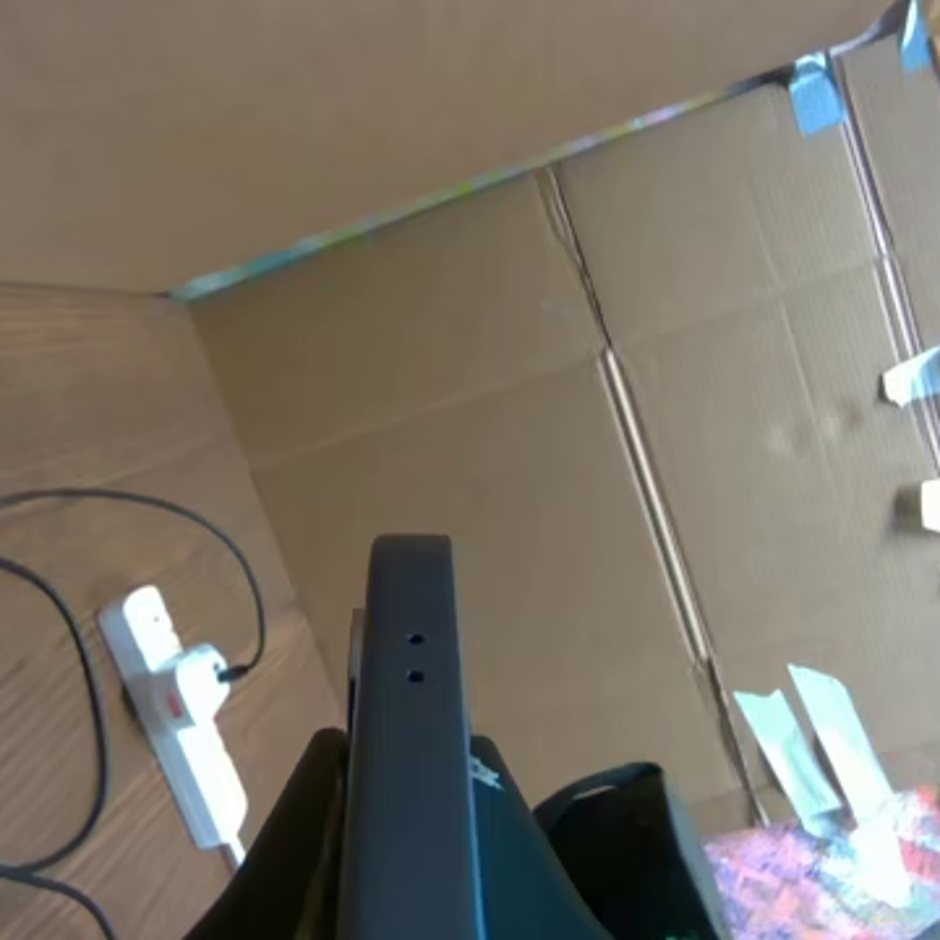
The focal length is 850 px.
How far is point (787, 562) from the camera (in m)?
0.945
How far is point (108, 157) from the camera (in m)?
0.490
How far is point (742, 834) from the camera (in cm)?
100.5
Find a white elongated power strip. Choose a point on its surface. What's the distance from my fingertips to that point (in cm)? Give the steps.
Where the fingertips would meet: pixel (408, 771), depth: about 9.5 cm
White elongated power strip: pixel (168, 674), depth: about 61.8 cm
Forward = object depth - fingertip depth = 61.8 - 9.5 = 52.3 cm
Right of the fingertips: about -18.1 cm
Down from the fingertips: about 11.5 cm
Straight-line distance = sqrt(forward^2 + right^2 + down^2) = sqrt(52.3^2 + (-18.1)^2 + 11.5^2) = 56.5 cm
